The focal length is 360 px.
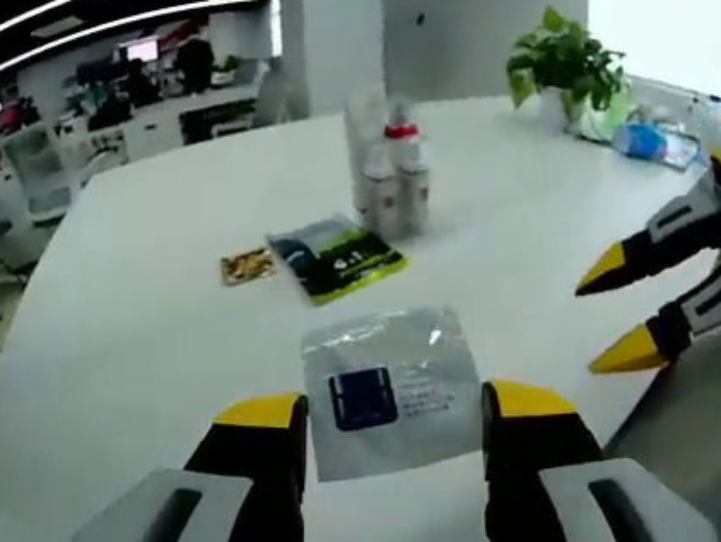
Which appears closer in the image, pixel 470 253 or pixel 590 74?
pixel 470 253

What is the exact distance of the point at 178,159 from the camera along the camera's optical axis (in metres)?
0.865

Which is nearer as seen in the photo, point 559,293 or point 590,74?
point 559,293

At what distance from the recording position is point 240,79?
3219mm

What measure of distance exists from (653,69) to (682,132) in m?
0.957

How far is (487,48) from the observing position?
2.419 meters

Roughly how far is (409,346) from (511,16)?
9.808 ft

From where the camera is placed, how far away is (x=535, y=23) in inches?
77.34

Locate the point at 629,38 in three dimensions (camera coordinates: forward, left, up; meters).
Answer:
(1.458, -1.694, 1.420)

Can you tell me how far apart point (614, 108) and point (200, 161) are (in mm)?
1251

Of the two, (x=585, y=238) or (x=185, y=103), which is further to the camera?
(x=185, y=103)

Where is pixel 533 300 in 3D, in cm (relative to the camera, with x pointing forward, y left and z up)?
(33.0, -17.0, -3.3)

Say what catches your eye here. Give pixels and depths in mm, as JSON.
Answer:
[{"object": "round white table", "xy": [147, 308], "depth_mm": 361}, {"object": "dark blue label", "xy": [383, 390], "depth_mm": 125}, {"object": "dark green flat packet", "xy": [337, 259], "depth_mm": 413}]

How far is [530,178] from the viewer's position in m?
0.593

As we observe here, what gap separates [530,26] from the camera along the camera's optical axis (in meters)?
2.013

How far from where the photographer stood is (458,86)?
9.323 feet

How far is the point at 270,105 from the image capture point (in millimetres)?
1958

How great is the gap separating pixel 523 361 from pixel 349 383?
20.0 cm
